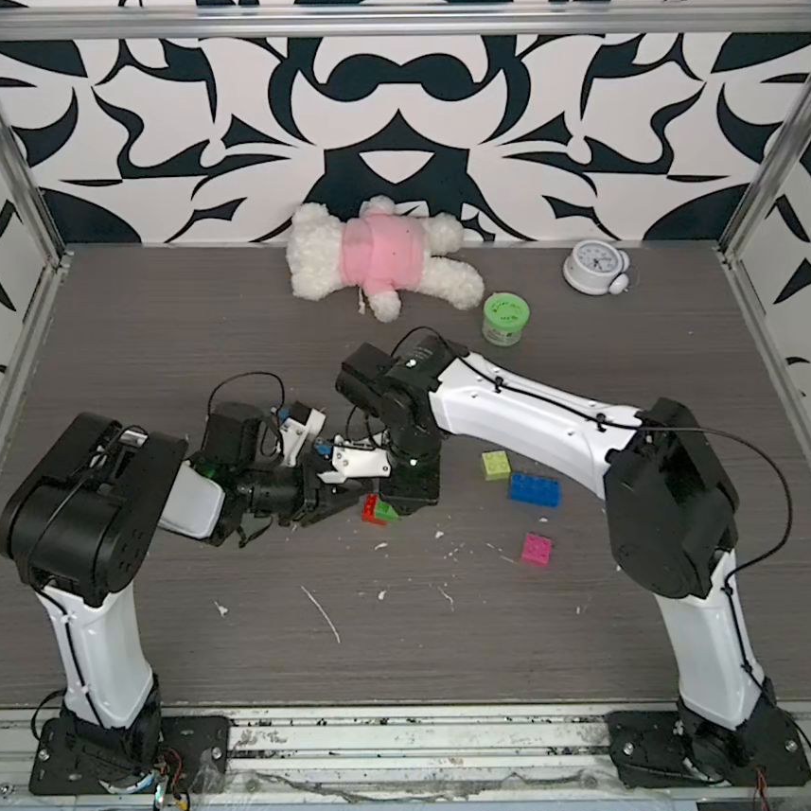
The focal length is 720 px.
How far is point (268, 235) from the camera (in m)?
1.257
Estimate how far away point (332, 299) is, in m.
1.135
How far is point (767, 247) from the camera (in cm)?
122.9
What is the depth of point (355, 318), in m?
1.132
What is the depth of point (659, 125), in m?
1.103
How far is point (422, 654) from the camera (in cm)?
82.0
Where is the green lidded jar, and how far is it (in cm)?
(504, 314), 108.2 cm
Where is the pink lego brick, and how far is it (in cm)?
(537, 551), 87.9 cm
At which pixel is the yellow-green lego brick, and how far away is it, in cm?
(495, 468), 95.6 cm
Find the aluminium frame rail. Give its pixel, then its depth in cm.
(426, 12), 94.8 cm
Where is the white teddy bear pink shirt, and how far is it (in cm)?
(389, 255), 109.7 cm
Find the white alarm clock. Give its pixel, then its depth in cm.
(594, 265), 116.1 cm
